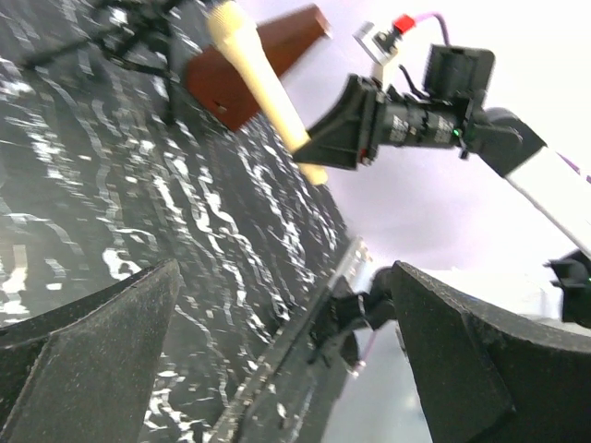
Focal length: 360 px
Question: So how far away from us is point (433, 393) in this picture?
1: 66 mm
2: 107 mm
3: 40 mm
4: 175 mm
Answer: 2

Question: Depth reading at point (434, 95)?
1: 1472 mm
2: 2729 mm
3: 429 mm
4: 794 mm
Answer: 3

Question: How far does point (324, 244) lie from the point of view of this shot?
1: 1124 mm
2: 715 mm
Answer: 2

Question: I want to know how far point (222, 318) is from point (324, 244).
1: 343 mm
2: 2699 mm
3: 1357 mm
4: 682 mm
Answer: 1

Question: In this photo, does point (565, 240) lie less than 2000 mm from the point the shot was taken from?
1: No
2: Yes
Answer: 2

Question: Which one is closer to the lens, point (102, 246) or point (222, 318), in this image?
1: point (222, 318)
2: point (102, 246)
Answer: 2

